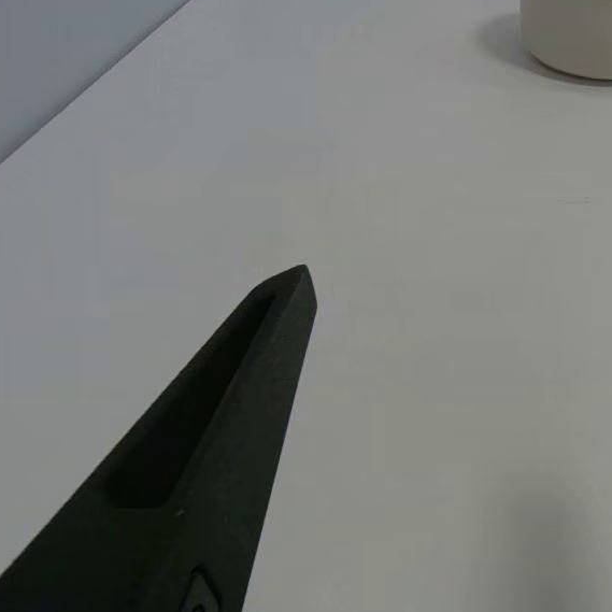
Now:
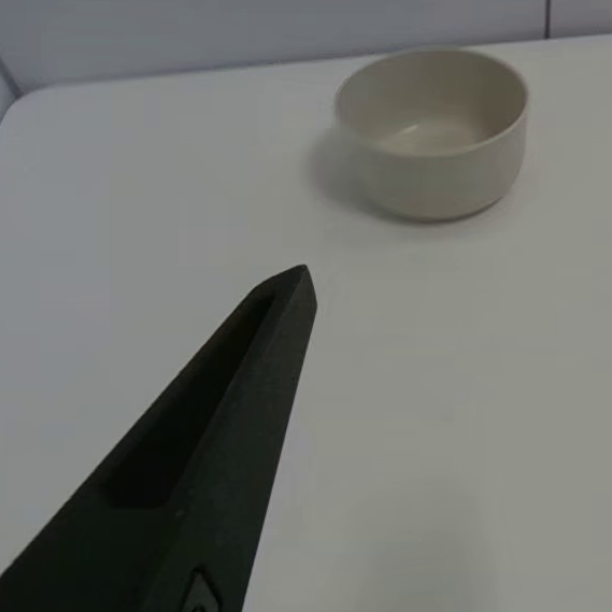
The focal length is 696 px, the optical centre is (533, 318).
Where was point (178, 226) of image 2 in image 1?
[356, 51]
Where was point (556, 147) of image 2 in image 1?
out of view
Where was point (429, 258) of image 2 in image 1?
[580, 105]
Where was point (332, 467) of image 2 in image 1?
[466, 215]
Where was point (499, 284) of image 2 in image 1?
out of view
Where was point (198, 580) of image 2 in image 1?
on the gripper
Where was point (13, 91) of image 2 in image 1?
out of view
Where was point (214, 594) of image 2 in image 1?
on the gripper
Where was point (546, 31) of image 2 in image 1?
out of view
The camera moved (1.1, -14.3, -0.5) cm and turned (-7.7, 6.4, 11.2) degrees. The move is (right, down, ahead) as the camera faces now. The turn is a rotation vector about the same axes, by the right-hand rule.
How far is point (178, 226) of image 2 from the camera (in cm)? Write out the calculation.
In image 1: (356, 51)
Lens distortion: small
With the camera's turn undone = (356, 51) rotated by (7.7, -6.4, -11.2) degrees = (193, -23)
Parallax in y = -23 − 226 = -249 px
Pixels from centre = -23 − 318 = -341 px
Depth = (focal length × move down − pixels from centre × move ahead) / parallax = (696 × (-14.3) − (-341) × (-0.5)) / (-249) = (-9952.8 − 170.5) / (-249) = -10123.3 / (-249) = 40.7 cm
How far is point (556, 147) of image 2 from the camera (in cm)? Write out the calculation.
In image 1: out of view, so can't triangulate
Estimated depth ≈ 45.7 cm
